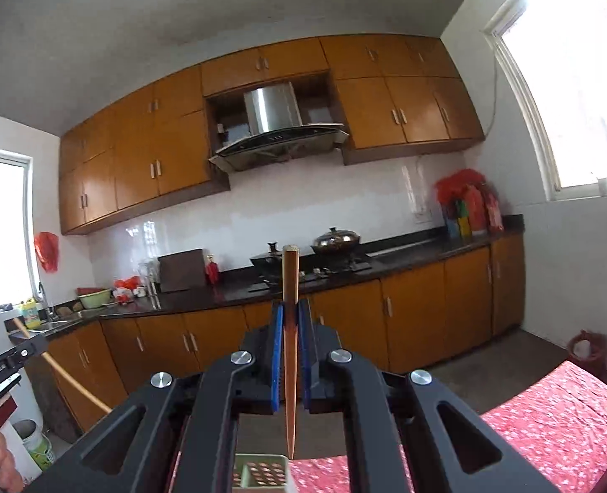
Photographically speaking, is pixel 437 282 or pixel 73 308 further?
pixel 73 308

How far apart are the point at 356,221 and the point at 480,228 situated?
3.142 ft

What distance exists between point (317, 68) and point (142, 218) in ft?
6.15

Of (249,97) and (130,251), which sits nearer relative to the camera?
(249,97)

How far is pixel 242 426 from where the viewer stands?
122.7cm

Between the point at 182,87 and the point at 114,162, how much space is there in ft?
2.56

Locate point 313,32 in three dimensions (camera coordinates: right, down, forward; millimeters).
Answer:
(106, -1701, 1532)

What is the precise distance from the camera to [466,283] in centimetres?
136.3

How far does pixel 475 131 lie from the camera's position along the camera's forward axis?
59.92 inches

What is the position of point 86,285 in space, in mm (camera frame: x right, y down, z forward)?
(-2094, 395, 1839)

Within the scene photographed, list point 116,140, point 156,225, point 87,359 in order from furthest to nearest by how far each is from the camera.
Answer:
point 156,225, point 116,140, point 87,359

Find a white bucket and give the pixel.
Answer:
(37,443)

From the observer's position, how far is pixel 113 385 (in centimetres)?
130.7

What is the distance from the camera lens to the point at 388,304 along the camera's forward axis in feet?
4.51

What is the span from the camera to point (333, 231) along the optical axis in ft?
5.28

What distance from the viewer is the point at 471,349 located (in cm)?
143.8

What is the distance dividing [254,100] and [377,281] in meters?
1.43

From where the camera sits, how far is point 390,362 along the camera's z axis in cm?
139.8
